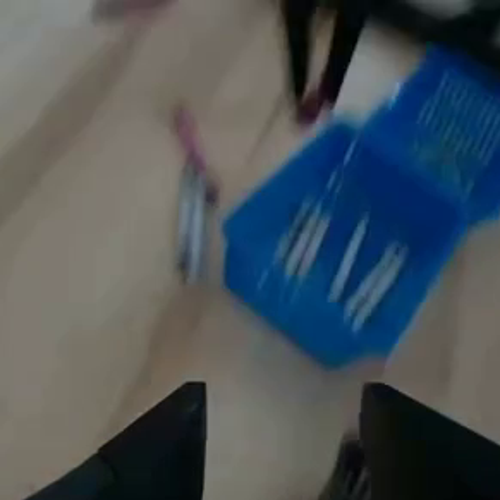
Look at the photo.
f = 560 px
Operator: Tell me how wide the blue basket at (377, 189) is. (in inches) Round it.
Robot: 5 inches.
